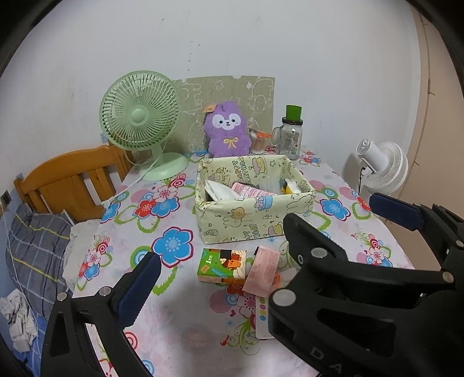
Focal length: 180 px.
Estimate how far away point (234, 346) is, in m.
0.182
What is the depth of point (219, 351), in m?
0.176
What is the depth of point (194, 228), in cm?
35.6
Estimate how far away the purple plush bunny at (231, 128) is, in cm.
58.0
